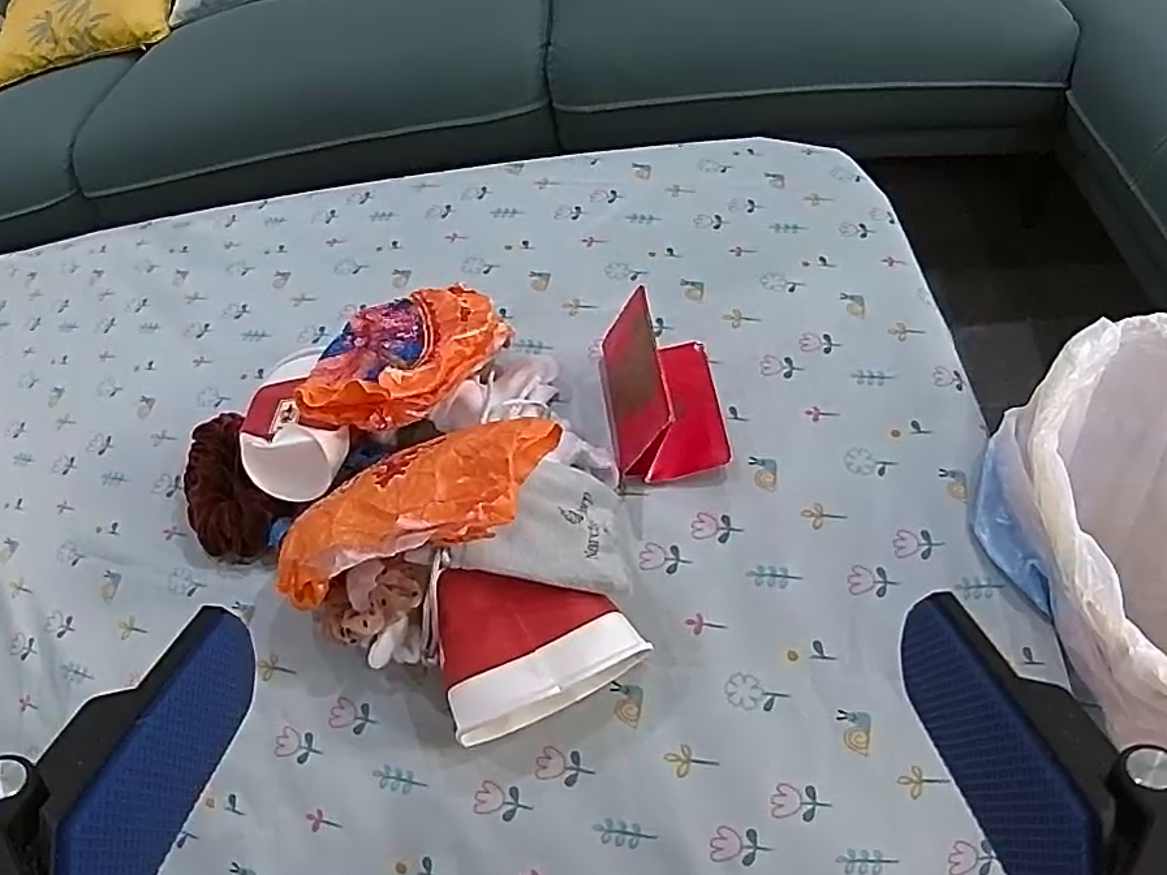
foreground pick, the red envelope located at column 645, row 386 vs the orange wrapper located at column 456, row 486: orange wrapper
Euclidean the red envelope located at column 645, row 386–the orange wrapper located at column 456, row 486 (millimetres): 117
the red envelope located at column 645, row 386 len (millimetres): 96
